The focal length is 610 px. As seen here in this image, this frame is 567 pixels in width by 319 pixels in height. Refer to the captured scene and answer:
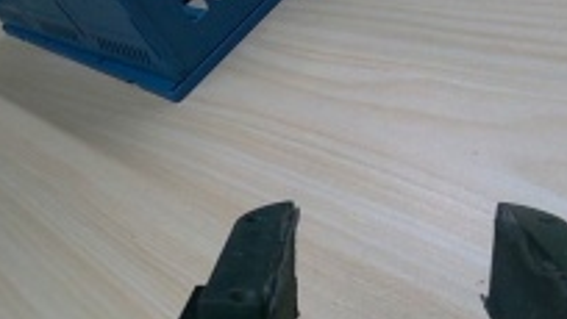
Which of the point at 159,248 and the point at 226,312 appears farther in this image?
the point at 159,248

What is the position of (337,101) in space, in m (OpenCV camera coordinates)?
(0.024, -0.024, 0.257)

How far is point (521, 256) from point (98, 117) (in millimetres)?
284

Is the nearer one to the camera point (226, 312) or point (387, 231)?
point (226, 312)

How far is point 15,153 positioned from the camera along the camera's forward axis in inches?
13.70

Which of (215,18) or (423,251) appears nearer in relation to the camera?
(423,251)

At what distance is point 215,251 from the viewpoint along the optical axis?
23.0cm

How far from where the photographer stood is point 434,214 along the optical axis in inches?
7.73

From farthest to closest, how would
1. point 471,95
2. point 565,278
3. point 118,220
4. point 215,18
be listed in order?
1. point 215,18
2. point 118,220
3. point 471,95
4. point 565,278

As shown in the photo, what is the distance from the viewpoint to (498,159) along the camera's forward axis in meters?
0.200

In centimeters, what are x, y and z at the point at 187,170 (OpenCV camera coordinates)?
(-4.1, 0.5, 27.0)

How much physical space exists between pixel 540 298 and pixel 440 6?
0.700 ft

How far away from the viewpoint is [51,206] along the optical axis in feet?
0.979

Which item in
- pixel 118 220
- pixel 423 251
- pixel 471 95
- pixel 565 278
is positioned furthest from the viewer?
pixel 118 220

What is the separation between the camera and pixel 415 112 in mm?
233

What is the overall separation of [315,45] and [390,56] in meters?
0.044

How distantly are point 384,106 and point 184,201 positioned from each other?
92 mm

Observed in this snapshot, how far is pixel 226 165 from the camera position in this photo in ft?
0.859

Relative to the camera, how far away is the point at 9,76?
0.422m

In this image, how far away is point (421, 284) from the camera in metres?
0.181

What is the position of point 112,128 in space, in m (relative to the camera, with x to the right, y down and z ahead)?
(-0.087, -0.015, 0.321)

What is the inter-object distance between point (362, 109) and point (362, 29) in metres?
0.054

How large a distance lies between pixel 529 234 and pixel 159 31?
0.241m
